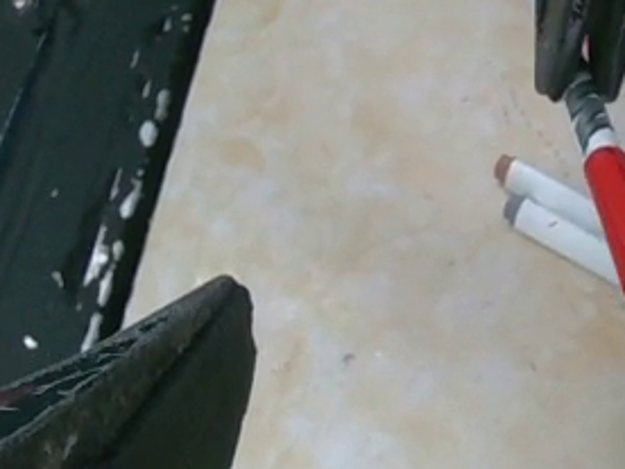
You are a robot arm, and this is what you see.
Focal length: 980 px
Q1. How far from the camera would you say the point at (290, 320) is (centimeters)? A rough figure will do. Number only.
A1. 37

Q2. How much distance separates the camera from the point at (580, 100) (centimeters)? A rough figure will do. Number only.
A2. 23

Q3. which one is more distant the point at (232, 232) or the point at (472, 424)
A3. point at (232, 232)

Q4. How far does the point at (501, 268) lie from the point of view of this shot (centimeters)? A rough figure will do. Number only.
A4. 36

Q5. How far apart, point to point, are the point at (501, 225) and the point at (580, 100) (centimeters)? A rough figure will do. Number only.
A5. 14

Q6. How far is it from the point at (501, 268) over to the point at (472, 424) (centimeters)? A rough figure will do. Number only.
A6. 6

